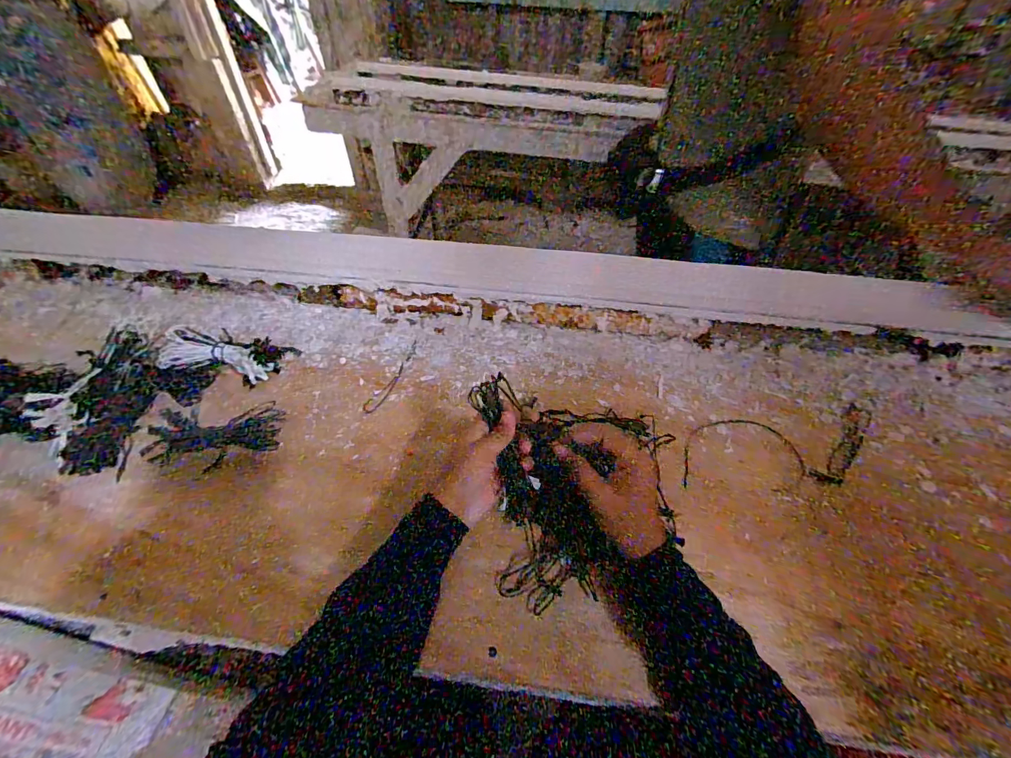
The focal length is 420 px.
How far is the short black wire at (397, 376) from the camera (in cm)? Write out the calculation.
Opposite edges: (417, 341), (362, 411)
True span ≈ 12.3 cm
Span in pixels = √((417 − 362)² + (411 − 341)²) = 89 px
Distance = focal length × true span / span in pixels = 420 × 12.3 / 89 = 58.0 cm
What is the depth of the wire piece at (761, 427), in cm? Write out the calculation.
Opposite edges: (681, 481), (808, 469)
True span ≈ 16.0 cm
Span in pixels = √((808 − 681)² + (481 − 469)²) = 128 px
Distance = focal length × true span / span in pixels = 420 × 16.0 / 128 = 52.5 cm
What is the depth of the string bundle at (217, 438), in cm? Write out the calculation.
Opposite edges: (139, 451), (279, 444)
True span ≈ 16.2 cm
Span in pixels = √((279 − 139)² + (451 − 444)²) = 140 px
Distance = focal length × true span / span in pixels = 420 × 16.2 / 140 = 48.6 cm
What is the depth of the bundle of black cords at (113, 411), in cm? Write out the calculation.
Opposite edges: (136, 331), (71, 475)
True span ≈ 18.3 cm
Span in pixels = √((136 − 71)² + (475 − 331)²) = 158 px
Distance = focal length × true span / span in pixels = 420 × 18.3 / 158 = 48.6 cm
